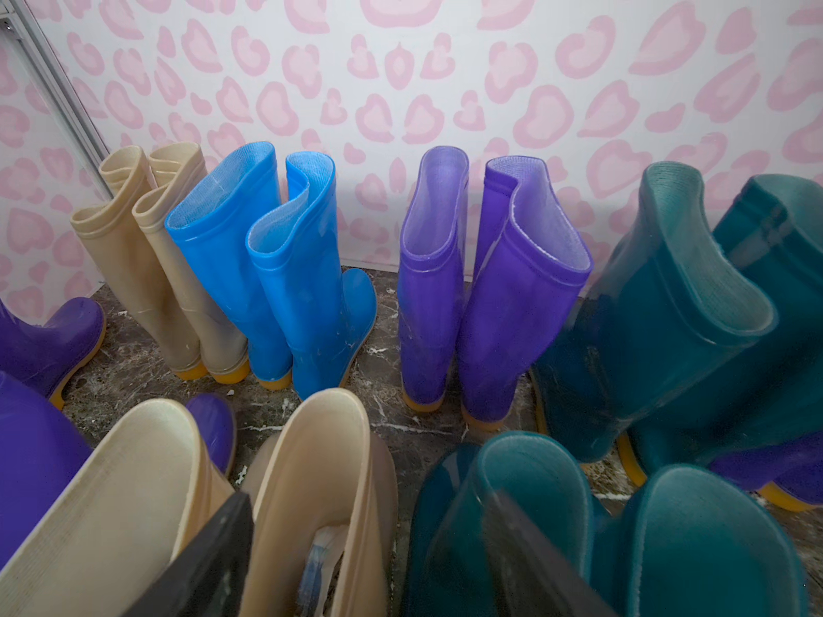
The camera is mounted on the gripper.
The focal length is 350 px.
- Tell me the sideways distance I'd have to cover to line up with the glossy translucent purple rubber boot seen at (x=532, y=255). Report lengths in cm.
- Right by 11.8 centimeters.
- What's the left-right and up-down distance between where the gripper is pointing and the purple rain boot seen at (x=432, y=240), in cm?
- Right by 4.8 centimeters; up by 1.7 centimeters.
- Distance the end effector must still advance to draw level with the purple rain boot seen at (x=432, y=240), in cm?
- 19.0 centimeters.
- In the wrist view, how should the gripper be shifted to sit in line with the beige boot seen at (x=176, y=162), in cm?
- Left by 21.2 centimeters; up by 5.4 centimeters.
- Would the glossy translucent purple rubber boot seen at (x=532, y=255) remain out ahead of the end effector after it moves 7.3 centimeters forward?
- Yes.
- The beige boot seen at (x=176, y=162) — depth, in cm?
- 38.6 centimeters.
